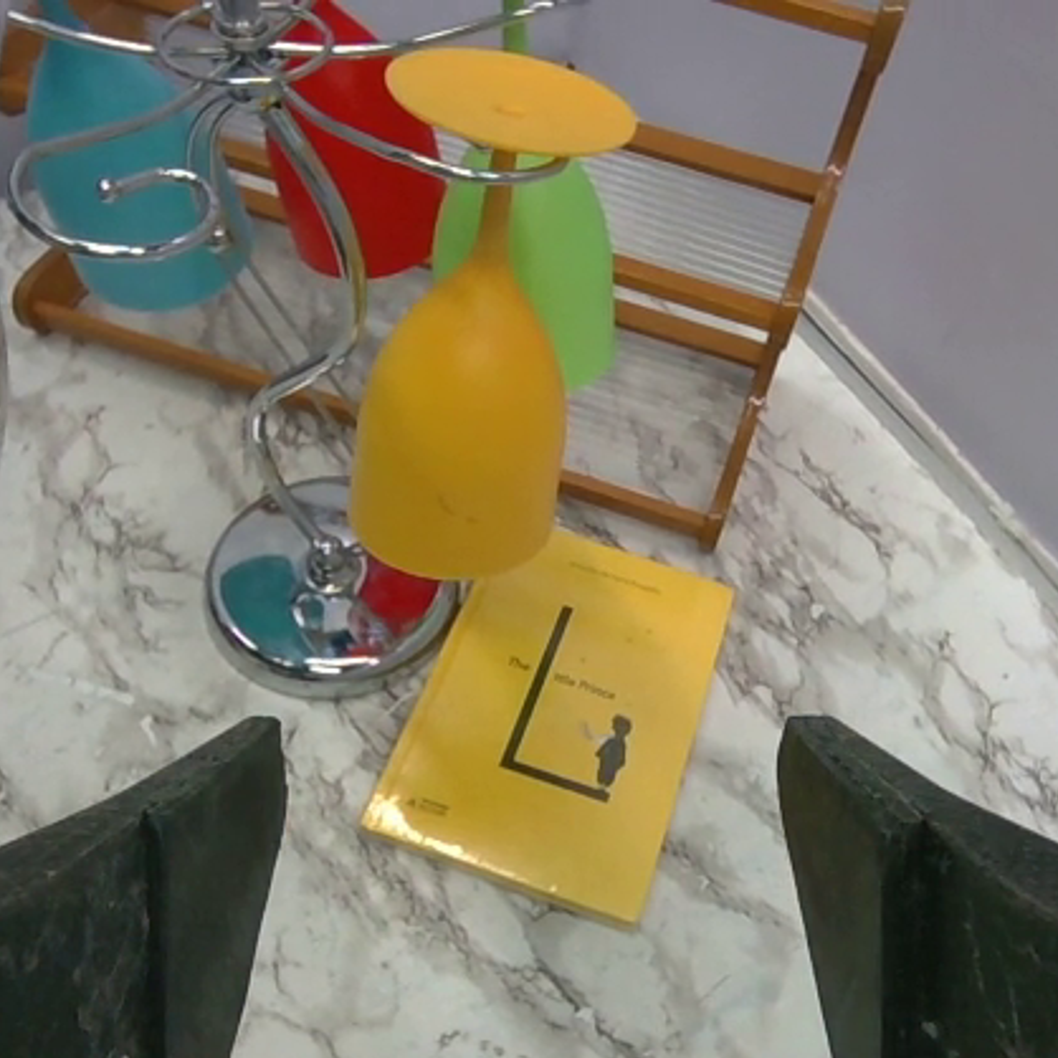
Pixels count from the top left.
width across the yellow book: 14.7cm
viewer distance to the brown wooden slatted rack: 66.7cm
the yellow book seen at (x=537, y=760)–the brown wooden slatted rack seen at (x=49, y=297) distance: 46.5cm
